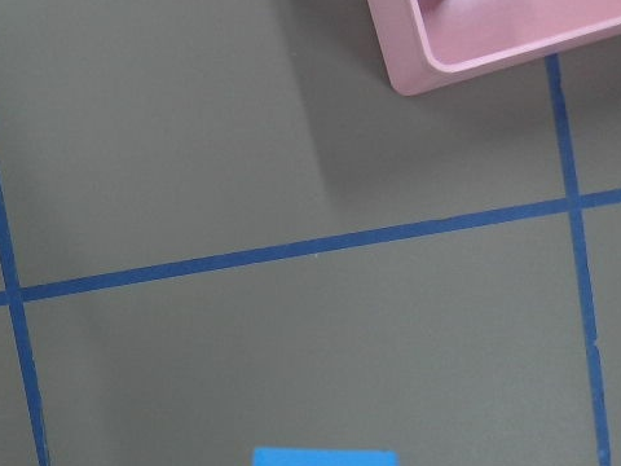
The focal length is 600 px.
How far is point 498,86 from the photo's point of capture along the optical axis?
0.440m

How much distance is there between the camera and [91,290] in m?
0.409

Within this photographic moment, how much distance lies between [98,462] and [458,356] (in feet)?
0.878

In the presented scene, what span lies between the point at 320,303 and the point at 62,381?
189 millimetres

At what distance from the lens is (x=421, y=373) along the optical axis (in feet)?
1.425

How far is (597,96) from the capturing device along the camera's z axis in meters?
0.448

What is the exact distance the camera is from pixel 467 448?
17.25 inches

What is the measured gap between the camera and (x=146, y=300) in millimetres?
413

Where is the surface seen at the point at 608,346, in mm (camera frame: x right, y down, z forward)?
(218, 83, 449)

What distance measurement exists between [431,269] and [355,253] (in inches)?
2.22

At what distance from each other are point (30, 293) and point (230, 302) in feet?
0.455

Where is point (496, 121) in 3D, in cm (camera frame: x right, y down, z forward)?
(13.1, -7.9, 44.0)

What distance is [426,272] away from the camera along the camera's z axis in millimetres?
435

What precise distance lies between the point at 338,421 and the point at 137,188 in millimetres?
218

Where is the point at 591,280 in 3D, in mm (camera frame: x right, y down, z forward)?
(204, 35, 448)

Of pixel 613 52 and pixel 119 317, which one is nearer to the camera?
pixel 119 317

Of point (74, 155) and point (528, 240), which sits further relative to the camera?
point (528, 240)

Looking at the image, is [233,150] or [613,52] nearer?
[233,150]

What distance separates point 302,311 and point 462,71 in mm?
188

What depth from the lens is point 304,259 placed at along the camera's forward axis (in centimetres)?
42.5

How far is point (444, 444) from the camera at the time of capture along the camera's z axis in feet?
1.432
